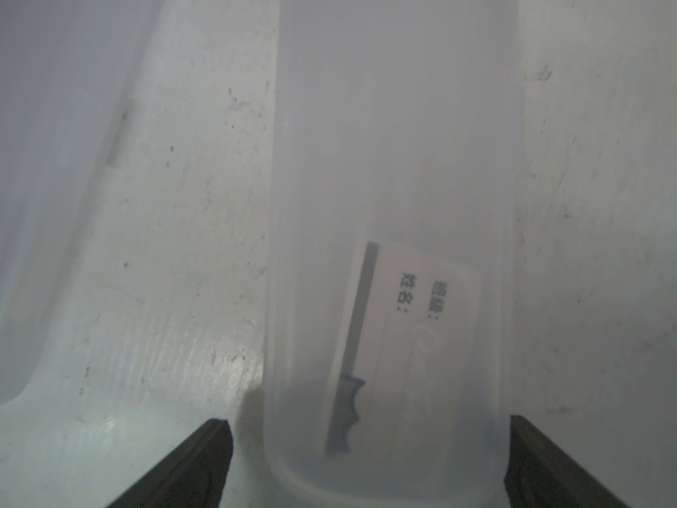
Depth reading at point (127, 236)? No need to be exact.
I'd estimate 109 mm.
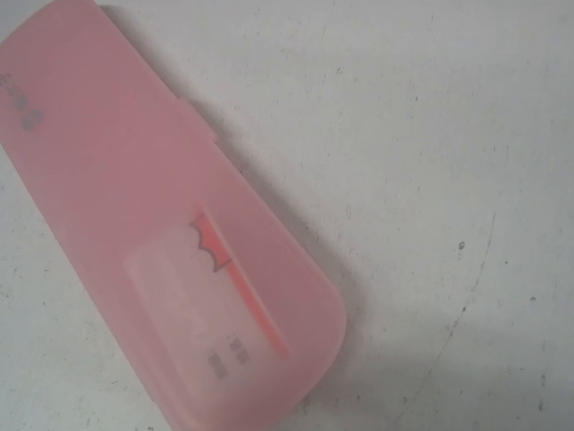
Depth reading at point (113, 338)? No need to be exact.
I'd estimate 145 mm.
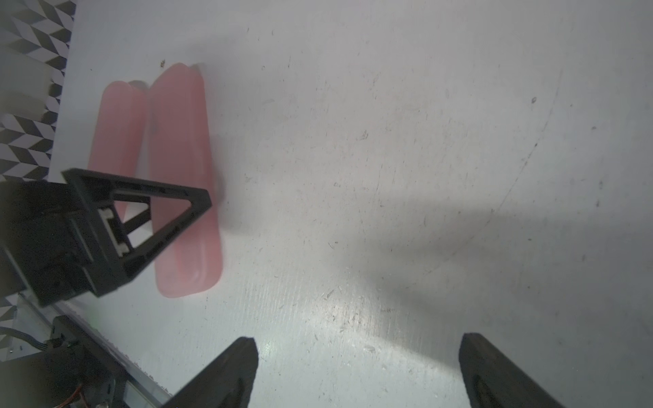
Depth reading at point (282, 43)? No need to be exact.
I'd estimate 195 mm.
